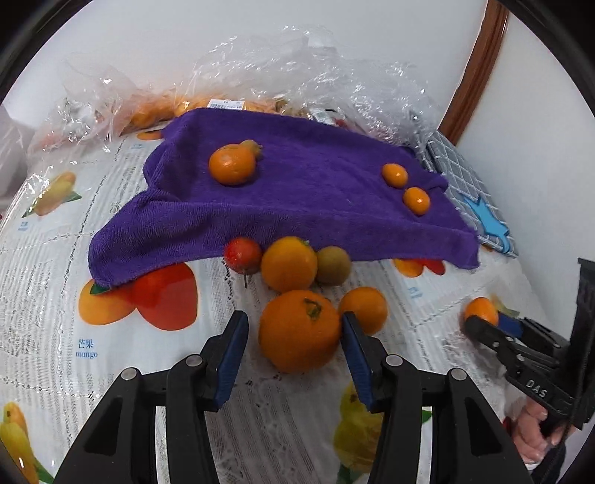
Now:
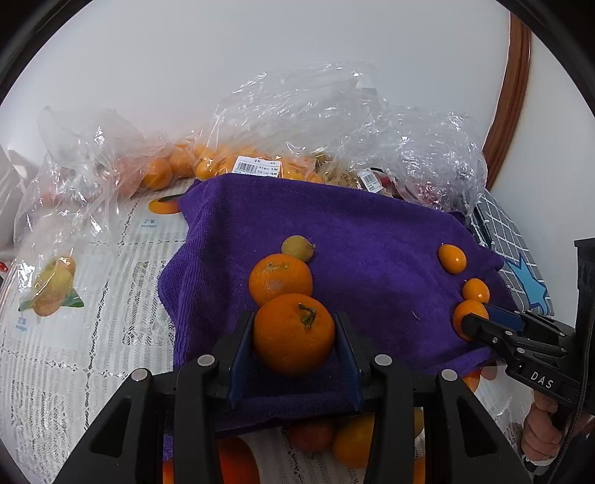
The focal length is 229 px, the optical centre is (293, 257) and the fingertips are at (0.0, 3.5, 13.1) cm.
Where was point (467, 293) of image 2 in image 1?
[406, 199]
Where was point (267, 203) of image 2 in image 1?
[230, 126]
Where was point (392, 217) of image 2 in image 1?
[339, 143]
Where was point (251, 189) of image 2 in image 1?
[218, 117]
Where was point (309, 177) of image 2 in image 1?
[267, 111]
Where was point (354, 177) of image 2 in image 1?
[307, 112]
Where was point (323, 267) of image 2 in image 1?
[269, 165]
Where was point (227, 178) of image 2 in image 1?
[200, 110]
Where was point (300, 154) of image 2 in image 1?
[261, 96]
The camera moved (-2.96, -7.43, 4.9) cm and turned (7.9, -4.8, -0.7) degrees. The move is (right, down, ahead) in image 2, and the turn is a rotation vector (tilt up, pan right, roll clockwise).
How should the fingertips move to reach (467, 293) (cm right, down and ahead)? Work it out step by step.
Match in image 1: (406, 199)
Lens distortion: too large to triangulate
Estimated depth ≈ 19.1 cm
Right of the camera ≈ 18.6 cm
Down from the camera ≈ 3.8 cm
From the fingertips = (right, down, depth) - fingertips = (18.6, 3.8, 19.1) - (0.0, 3.5, 13.1) = (18.6, 0.3, 6.0) cm
Between the fingers? no
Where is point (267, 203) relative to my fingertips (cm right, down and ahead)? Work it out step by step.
Match in image 1: (230, 126)
Lens distortion: too large to triangulate
Estimated depth ≈ 22.1 cm
Right of the camera ≈ -2.6 cm
Down from the camera ≈ -5.4 cm
From the fingertips = (right, down, depth) - fingertips = (-2.6, -5.4, 22.1) - (0.0, 3.5, 13.1) = (-2.6, -8.9, 9.0) cm
Between the fingers? no
